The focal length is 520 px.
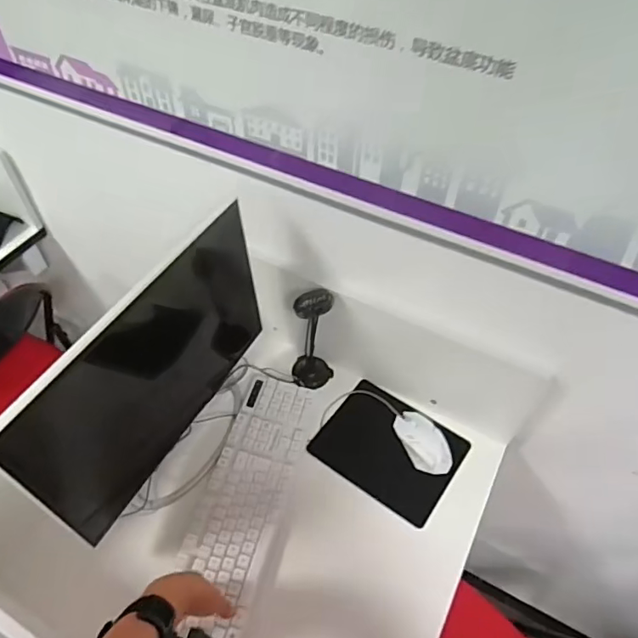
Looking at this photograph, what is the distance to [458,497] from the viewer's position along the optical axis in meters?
0.825

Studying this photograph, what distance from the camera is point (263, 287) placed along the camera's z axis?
93.8 centimetres

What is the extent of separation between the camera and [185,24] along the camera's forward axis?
1.983ft

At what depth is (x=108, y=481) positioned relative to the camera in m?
0.874

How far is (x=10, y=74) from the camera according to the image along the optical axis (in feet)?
2.704

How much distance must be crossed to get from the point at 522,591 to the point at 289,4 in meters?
1.377

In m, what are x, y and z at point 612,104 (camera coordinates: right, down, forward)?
(0.259, -0.189, 0.468)

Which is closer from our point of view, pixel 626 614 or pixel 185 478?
pixel 185 478

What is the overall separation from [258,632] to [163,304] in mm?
659

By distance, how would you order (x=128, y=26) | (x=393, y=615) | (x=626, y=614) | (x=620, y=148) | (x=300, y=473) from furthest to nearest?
(x=626, y=614) → (x=300, y=473) → (x=393, y=615) → (x=128, y=26) → (x=620, y=148)

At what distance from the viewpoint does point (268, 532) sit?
754mm

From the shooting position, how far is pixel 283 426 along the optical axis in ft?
2.847

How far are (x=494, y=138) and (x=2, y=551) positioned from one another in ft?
2.723

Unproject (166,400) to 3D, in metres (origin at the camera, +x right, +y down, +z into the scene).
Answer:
(-0.283, 0.152, 0.951)

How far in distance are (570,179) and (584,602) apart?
111.8cm

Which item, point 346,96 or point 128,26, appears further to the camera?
point 128,26

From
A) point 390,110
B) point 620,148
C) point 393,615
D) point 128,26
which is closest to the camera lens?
point 620,148

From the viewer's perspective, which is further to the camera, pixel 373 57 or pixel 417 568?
pixel 417 568

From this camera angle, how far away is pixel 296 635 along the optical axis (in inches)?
27.38

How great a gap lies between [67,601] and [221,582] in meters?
0.256

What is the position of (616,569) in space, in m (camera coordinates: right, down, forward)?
(0.679, 0.573, 1.171)

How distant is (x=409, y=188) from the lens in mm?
628

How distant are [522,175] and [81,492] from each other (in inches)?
31.80
